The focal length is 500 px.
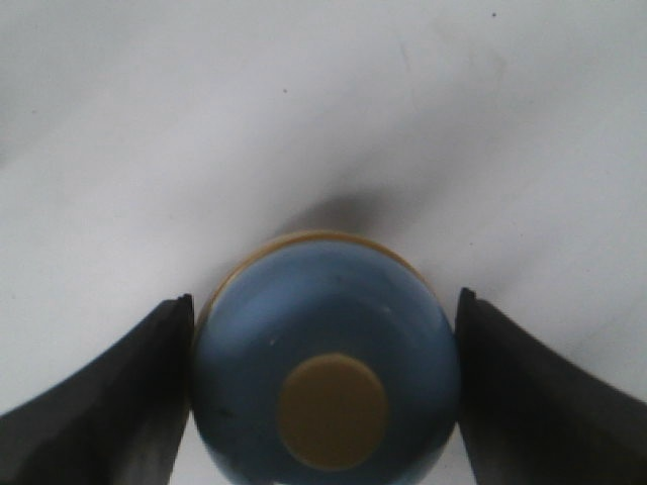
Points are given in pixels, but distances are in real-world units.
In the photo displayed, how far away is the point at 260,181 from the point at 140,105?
4.5 cm

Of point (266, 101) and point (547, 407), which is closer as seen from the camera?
point (547, 407)

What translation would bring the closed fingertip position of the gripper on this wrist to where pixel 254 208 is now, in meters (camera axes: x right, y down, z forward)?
(-0.022, -0.037, 0.045)

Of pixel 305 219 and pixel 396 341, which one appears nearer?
pixel 396 341

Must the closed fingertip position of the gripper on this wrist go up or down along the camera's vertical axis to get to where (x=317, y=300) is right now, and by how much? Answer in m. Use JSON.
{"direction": "up", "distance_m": 0.019}

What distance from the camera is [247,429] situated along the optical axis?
9.2cm

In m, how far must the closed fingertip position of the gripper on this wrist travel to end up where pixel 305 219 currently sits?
0.058

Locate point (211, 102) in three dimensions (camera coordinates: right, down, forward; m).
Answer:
(-0.037, -0.039, 0.163)

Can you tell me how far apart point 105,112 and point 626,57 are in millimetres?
178

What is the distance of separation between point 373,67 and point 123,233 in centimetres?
9.8

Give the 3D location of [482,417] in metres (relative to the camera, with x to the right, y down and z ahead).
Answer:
(0.021, 0.026, 0.066)

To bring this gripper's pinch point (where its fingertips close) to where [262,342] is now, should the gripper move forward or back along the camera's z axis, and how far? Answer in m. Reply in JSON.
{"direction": "back", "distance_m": 0.029}

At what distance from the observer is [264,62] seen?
0.165 m

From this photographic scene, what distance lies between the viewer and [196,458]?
0.059 metres

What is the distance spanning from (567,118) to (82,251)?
16.6cm

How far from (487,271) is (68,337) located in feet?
0.443

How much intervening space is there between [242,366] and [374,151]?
0.313ft

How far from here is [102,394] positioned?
0.235 feet

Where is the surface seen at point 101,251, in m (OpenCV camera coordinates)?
(-0.070, 0.009, 0.157)

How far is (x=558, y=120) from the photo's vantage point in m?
0.173

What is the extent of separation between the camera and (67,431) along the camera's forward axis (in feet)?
0.205

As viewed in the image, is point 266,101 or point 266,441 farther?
point 266,101

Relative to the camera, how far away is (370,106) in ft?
0.549

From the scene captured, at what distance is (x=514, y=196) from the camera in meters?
0.170

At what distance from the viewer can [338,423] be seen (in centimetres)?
8.4
